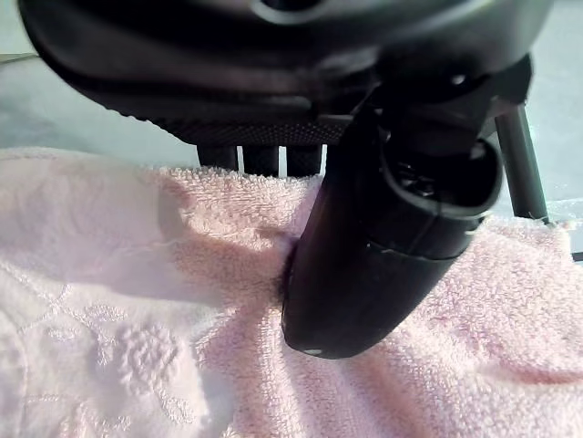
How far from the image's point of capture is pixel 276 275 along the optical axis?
3.82 inches

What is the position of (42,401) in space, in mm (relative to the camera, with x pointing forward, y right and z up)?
(108, -104, -68)

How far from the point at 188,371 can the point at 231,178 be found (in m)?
0.073

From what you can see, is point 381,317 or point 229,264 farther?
point 229,264

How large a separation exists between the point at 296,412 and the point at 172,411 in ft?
0.152

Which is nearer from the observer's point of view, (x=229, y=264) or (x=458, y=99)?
(x=458, y=99)

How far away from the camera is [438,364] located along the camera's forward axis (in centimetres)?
8.6

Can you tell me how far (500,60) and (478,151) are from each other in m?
0.015

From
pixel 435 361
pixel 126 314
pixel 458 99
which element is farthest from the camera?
pixel 126 314

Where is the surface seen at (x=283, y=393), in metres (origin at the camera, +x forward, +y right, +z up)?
(0.095, -0.007, -0.056)

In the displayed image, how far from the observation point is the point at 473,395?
82 millimetres

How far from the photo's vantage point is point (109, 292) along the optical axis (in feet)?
0.382

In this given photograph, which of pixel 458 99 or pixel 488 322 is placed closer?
pixel 458 99

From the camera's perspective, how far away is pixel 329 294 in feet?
0.212

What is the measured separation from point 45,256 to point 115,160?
5.2 cm

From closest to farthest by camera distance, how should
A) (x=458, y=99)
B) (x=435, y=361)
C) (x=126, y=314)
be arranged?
(x=458, y=99) < (x=435, y=361) < (x=126, y=314)

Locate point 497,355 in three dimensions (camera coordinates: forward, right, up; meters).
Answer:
(0.087, 0.061, -0.039)

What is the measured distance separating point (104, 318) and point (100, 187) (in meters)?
0.059

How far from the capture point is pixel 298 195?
96 millimetres

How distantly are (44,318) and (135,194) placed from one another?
0.064 metres

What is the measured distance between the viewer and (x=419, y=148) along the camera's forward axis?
5.1 cm

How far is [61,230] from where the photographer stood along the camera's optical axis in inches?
4.92

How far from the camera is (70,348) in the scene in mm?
113
